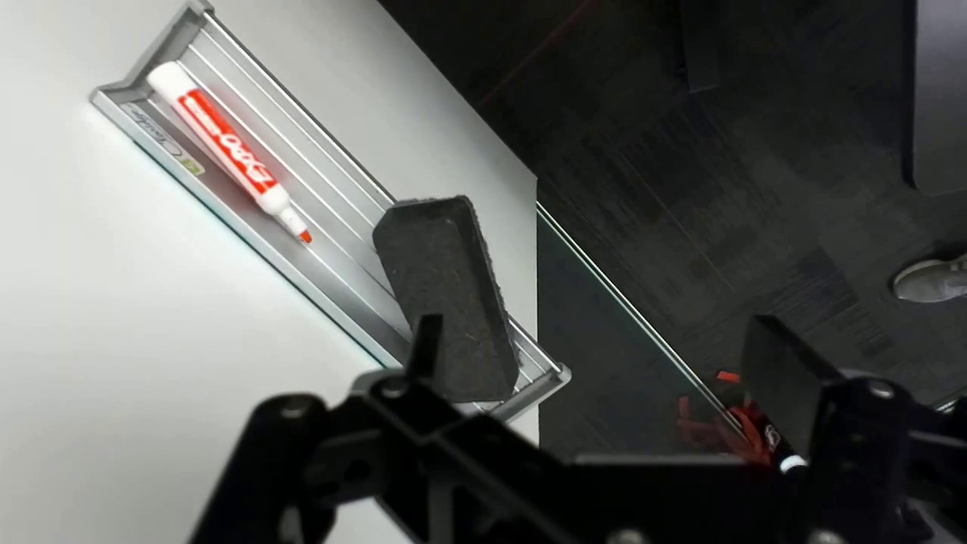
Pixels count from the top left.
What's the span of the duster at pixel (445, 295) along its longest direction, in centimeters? Somewhere around 12.7cm.
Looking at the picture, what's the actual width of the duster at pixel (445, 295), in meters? Roughly 0.056m.
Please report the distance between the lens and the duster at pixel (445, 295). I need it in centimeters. Estimated at 30.6cm.
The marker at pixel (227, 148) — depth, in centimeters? 30.5cm or so.
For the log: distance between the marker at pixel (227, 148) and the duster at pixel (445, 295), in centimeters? Looks like 14.5cm.
